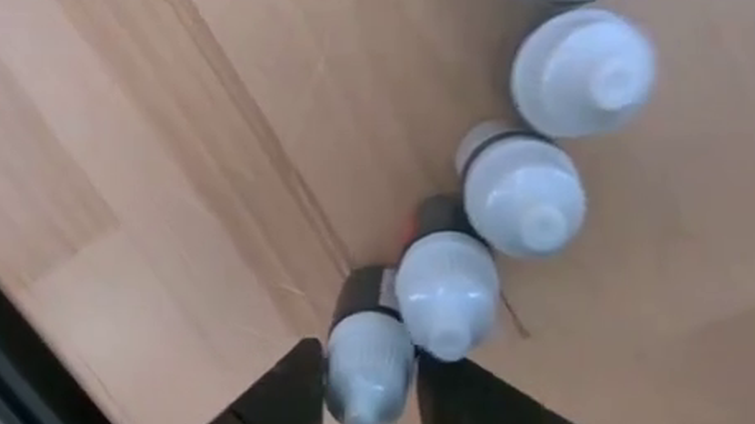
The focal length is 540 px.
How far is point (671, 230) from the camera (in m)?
0.11
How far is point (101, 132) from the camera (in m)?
0.12
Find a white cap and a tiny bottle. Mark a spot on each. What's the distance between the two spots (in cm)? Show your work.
White cap: at (586, 63), depth ≈ 6.7 cm
Tiny bottle: at (523, 188), depth ≈ 7.5 cm
Gap across the image ≈ 1.6 cm
Depth gap = 7.5 − 6.7 = 0.8 cm
Total distance = √(gap across the image² + depth gap²) = √(1.6² + 0.8²) = 1.8 cm
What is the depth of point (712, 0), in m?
0.10
